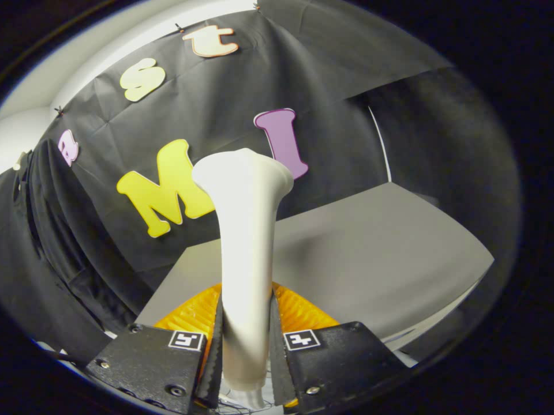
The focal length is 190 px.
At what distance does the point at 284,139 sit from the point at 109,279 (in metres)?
0.644

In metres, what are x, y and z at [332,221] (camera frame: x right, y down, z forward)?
(0.094, 0.025, 0.303)

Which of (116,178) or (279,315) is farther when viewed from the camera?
(116,178)

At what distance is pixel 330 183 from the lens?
620 mm

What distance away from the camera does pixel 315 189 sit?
24.77 inches

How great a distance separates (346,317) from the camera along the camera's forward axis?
0.431 feet

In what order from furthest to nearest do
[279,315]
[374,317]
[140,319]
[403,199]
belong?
[403,199], [140,319], [374,317], [279,315]

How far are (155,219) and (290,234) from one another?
22.46 inches

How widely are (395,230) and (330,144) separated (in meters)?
0.439

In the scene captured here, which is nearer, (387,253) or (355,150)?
(387,253)

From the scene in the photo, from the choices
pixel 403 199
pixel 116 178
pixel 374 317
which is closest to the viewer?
pixel 374 317

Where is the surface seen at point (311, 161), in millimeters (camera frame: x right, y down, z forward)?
(119, -174, 592)

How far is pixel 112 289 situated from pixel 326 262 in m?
0.406

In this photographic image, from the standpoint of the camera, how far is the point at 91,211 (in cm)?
24.3

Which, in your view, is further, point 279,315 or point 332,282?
point 332,282

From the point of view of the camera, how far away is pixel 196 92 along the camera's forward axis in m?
0.467

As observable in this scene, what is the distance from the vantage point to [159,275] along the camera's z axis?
696 millimetres

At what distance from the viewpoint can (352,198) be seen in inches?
13.67

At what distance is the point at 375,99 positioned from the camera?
0.379 metres

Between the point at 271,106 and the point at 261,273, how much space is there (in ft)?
1.900

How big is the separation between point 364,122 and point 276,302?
0.607 m

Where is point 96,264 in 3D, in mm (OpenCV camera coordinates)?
(-347, 131, 214)

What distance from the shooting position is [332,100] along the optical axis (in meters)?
0.475
